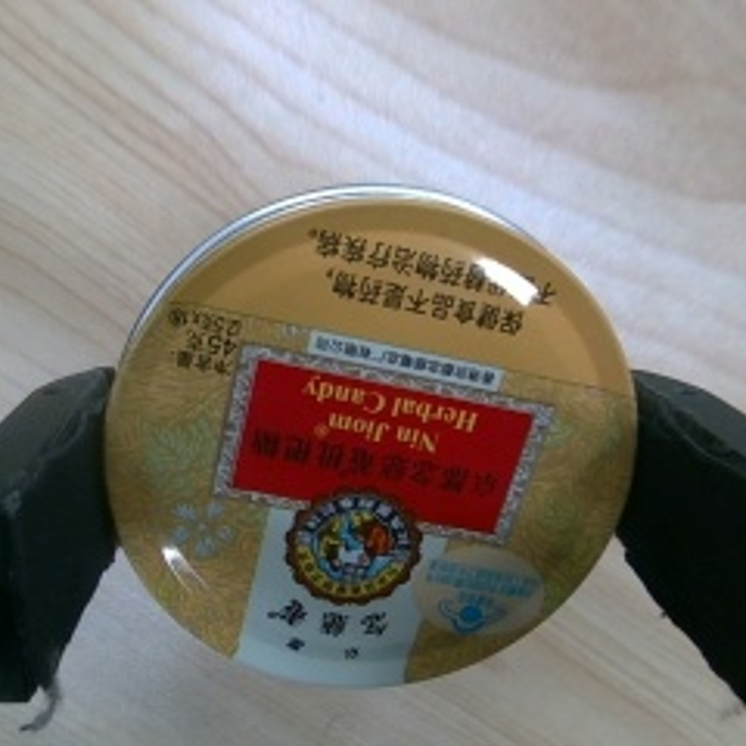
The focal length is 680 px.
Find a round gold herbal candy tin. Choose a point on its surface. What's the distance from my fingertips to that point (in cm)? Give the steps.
Where the fingertips would meet: pixel (360, 411), depth ≈ 11.2 cm
Round gold herbal candy tin: pixel (374, 411), depth ≈ 7.3 cm
Forward = object depth − fingertip depth = 7.3 − 11.2 = -3.9 cm
Right of the fingertips ≈ -0.1 cm
Down from the fingertips ≈ -0.2 cm
Straight-line distance = √(forward² + right² + down²) = √((-3.9)² + (-0.1)² + (-0.2)²) = 3.9 cm
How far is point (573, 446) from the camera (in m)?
0.076
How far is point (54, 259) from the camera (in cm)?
14.7
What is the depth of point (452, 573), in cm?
8.0
